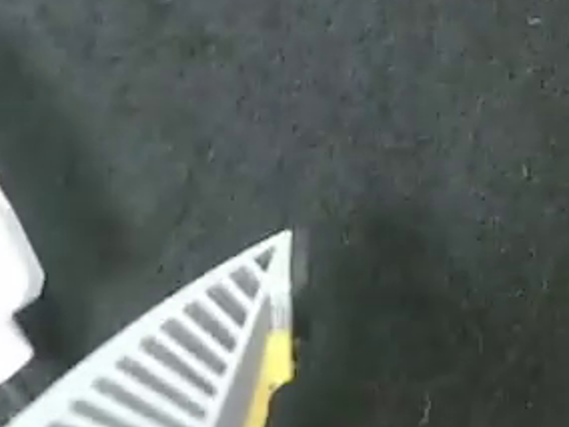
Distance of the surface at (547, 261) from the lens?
The surface at (547, 261) sits about 17.1 centimetres away.

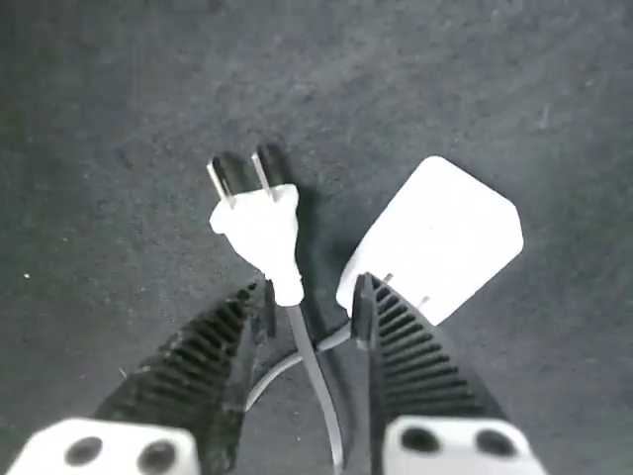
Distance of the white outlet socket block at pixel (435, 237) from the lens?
The white outlet socket block at pixel (435, 237) sits about 13.2 centimetres away.

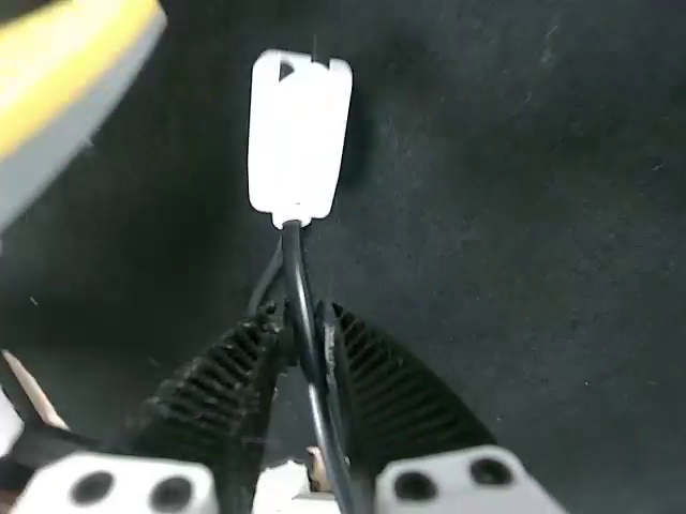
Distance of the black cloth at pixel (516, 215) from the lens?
The black cloth at pixel (516, 215) sits about 18.4 centimetres away.

